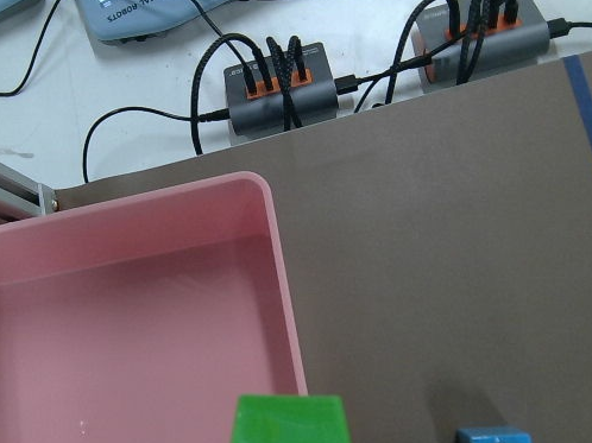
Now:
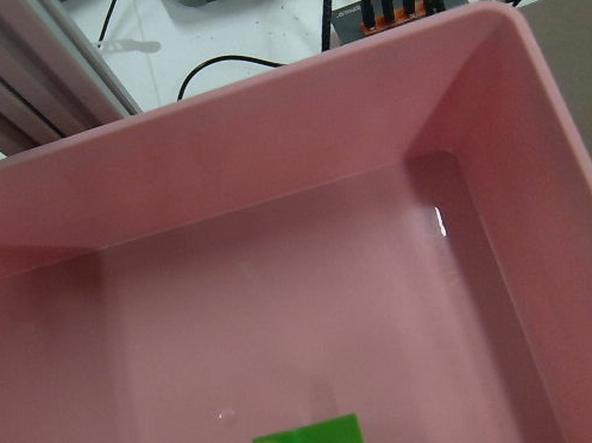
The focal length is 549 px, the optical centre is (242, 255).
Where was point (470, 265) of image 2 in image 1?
[269, 326]
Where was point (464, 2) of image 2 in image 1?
[329, 79]
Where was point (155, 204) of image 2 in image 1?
[36, 263]
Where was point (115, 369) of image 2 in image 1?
[7, 382]
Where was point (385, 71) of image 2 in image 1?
[186, 204]
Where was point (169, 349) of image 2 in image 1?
[48, 370]
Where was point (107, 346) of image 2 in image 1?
[2, 363]
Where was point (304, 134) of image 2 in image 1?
[141, 230]
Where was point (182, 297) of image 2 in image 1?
[60, 330]
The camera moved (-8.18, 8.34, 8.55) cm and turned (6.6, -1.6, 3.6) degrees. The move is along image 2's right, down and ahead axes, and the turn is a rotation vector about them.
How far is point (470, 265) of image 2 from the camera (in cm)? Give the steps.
In image 1: (269, 326)
Lens distortion: small
With the camera's turn undone = (269, 326) rotated by (-6.6, 1.6, -3.6) degrees = (292, 389)
Shift in x = 292 - 470 = -178 px
Pixels from centre = 292 - 242 = 50 px
Depth = (focal length * move right - pixels from centre * move ahead) / shift = (549 * (-8.18) - 50 * 8.55) / (-178) = (-4490.82 - 427.5) / (-178) = -4918.32 / (-178) = 27.6 cm
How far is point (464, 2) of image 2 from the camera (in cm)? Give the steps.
In image 1: (329, 79)
Lens distortion: small
With the camera's turn undone = (329, 79) rotated by (-6.6, 1.6, -3.6) degrees = (333, 140)
Shift in y = 140 - 2 = 138 px
Pixels from centre = 140 - 255 = -115 px
Depth = (focal length * move down - pixels from centre * move ahead) / shift = (549 * 8.34 - (-115) * 8.55) / 138 = (4578.66 - (-983.25)) / 138 = 5561.91 / 138 = 40.3 cm
